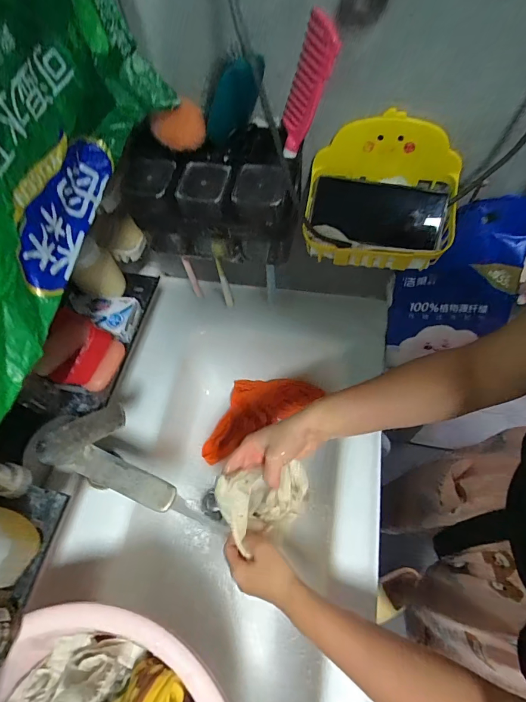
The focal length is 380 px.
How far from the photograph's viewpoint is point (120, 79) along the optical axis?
37.5 centimetres

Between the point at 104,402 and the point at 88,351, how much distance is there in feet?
0.242

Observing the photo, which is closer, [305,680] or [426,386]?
[426,386]

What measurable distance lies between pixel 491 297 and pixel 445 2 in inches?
15.21

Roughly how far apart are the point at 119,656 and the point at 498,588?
430mm

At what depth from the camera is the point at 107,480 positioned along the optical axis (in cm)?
47.6

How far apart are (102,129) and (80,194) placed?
7.0cm

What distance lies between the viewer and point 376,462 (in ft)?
1.872

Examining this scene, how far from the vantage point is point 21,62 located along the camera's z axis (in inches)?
11.19

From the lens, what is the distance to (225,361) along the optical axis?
780 millimetres

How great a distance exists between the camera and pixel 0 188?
27.7 cm

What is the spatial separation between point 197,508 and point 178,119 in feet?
2.065

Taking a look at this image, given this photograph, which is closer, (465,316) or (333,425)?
(333,425)

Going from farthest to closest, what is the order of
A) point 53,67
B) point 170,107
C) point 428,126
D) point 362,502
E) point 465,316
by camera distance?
point 465,316 > point 362,502 > point 428,126 > point 170,107 > point 53,67

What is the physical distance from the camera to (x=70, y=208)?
35.1 cm

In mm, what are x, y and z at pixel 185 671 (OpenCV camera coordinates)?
(-77, 319, 376)

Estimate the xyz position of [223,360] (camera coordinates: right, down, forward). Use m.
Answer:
(-0.082, 0.019, 0.778)

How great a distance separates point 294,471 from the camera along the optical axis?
481 millimetres

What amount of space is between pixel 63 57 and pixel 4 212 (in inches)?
5.80

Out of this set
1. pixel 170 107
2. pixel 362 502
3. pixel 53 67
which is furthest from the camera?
pixel 362 502

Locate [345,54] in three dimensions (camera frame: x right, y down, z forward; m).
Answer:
(0.087, -0.316, 0.402)

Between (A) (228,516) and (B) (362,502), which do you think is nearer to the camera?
(A) (228,516)

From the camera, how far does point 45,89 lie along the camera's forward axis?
308 millimetres
